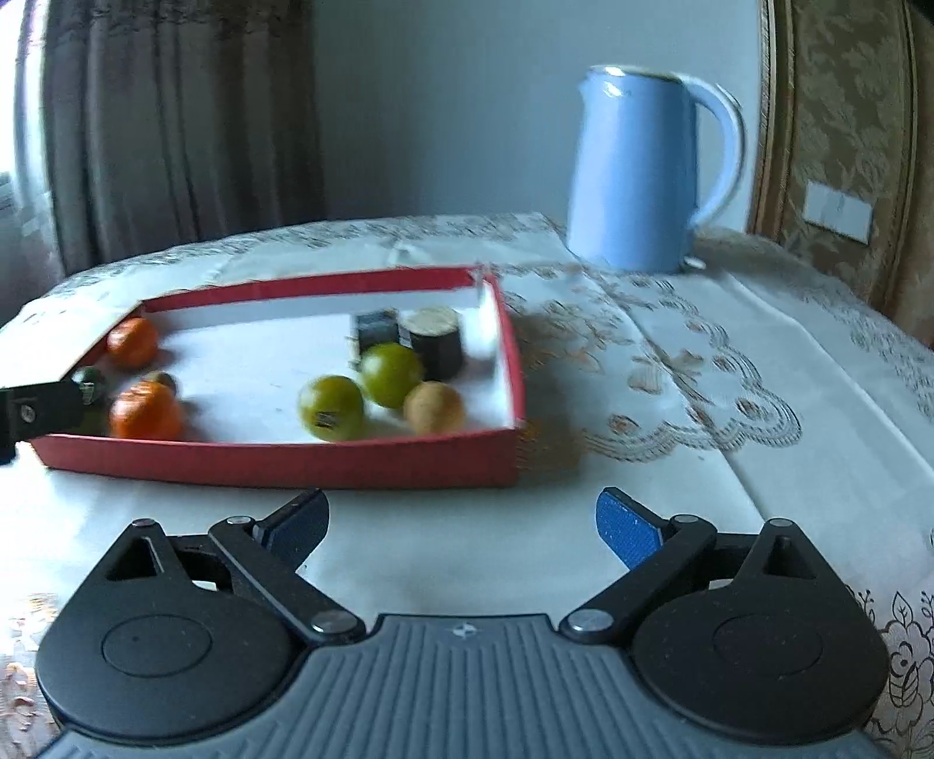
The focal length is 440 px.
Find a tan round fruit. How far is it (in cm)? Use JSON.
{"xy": [432, 409], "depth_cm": 20.7}
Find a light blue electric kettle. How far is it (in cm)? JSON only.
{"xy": [634, 214], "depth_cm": 41.1}
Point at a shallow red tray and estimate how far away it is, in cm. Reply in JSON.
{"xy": [474, 457], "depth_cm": 18.2}
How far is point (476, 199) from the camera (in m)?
1.123
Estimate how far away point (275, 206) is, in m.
1.128
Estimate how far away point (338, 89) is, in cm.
103.2
